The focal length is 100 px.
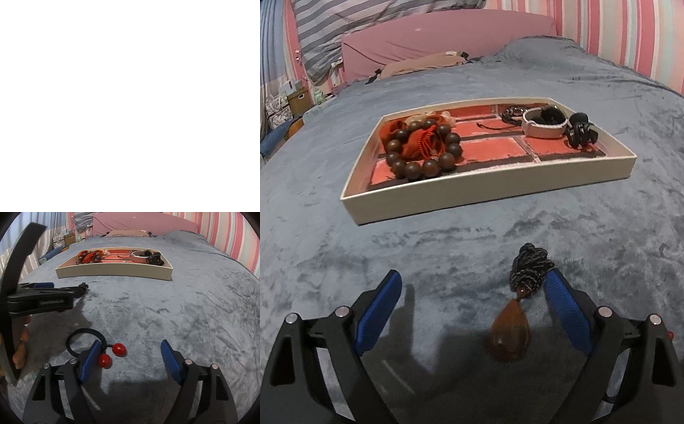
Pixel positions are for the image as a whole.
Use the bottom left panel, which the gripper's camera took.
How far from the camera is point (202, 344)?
0.119 meters

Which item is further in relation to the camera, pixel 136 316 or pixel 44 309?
pixel 136 316

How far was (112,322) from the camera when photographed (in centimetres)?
14.2

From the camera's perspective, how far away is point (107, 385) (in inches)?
3.42

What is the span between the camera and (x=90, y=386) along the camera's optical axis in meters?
0.083

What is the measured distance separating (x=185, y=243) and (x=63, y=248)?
2016 mm

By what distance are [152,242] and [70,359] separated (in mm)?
958

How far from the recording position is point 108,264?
21.0 centimetres

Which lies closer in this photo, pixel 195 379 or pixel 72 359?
pixel 195 379

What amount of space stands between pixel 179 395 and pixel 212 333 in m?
0.148

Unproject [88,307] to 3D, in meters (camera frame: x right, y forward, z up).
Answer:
(-0.068, 0.155, 0.013)

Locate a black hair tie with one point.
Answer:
[70, 340]

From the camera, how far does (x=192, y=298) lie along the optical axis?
0.179 meters

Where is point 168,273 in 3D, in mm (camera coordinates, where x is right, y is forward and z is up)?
(92, 212, 100)

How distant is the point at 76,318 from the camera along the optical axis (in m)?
0.142

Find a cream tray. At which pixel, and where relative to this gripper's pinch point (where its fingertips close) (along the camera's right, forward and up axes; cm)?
(113,272), offset (-4.1, 9.5, 14.1)

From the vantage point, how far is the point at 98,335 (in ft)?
0.413

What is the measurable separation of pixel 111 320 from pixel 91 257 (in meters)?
0.262
